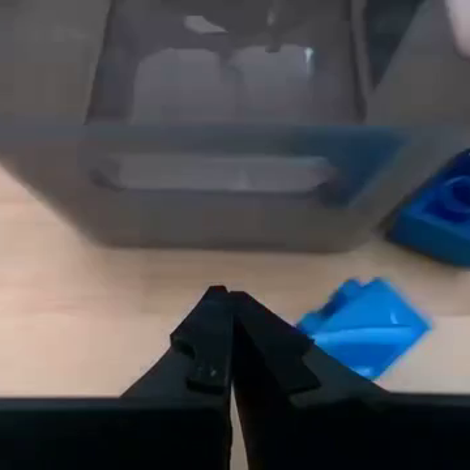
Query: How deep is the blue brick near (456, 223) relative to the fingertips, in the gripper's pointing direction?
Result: Around 37 millimetres forward.
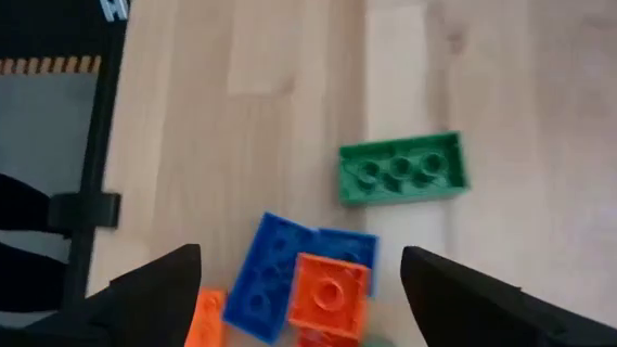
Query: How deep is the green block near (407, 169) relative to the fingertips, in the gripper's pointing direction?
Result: Around 88 millimetres forward.
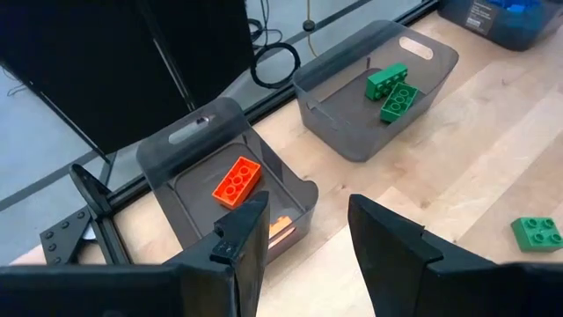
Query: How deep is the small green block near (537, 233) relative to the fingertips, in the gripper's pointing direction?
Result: Around 154 millimetres forward.
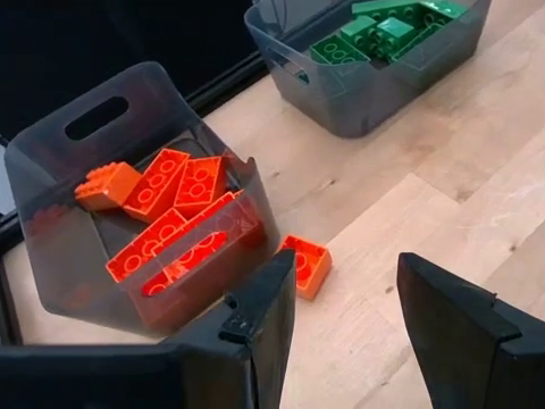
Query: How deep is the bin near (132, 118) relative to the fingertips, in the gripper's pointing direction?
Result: Around 242 millimetres forward.
